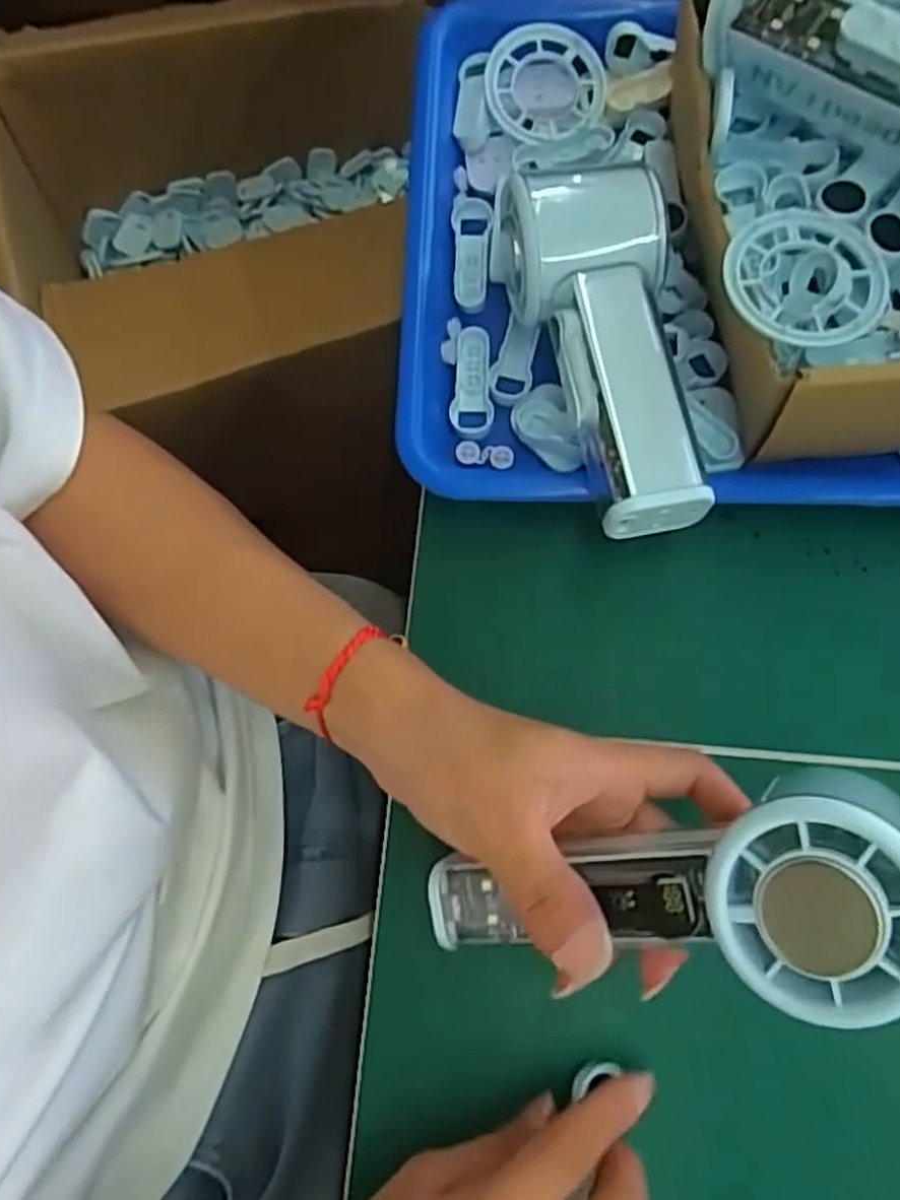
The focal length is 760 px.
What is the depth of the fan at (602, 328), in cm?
30.9
